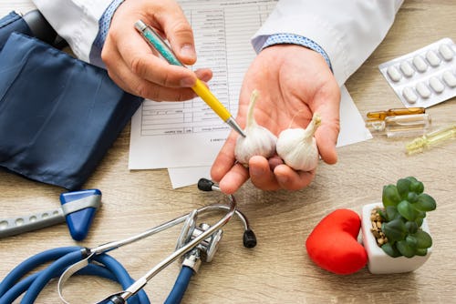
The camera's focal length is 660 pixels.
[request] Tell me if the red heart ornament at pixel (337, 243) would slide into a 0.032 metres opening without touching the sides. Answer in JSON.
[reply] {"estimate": false}
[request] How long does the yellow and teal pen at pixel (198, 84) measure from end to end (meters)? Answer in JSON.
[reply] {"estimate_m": 0.140}
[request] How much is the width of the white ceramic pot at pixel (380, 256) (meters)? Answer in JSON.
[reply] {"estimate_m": 0.063}
